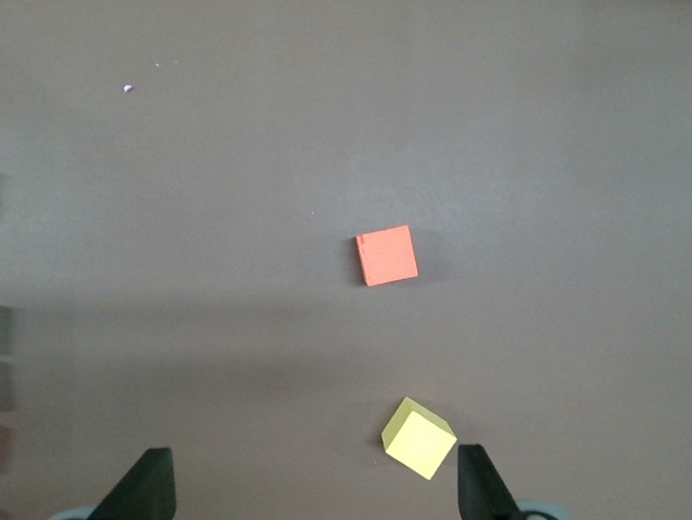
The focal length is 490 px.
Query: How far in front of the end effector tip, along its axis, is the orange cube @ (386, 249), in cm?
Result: 38.8 cm.
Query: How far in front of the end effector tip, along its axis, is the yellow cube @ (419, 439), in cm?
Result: 38.0 cm.
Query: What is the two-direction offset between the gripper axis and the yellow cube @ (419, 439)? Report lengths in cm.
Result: Right: 9.6 cm, down: 17.6 cm.
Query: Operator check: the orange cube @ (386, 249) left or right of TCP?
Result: Right.
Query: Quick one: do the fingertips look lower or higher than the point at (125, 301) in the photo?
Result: Lower.
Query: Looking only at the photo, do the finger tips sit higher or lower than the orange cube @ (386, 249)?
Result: Lower.
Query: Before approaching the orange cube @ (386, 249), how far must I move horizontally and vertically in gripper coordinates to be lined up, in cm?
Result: Right: 5.7 cm, up: 4.5 cm.
